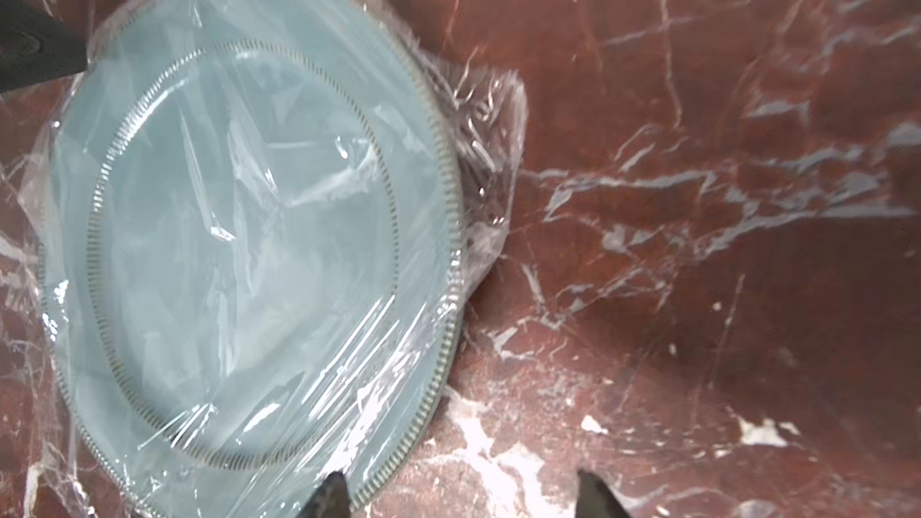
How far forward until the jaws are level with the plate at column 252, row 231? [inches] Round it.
4 inches
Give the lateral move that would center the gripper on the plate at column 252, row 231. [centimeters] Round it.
Left by 9 centimeters
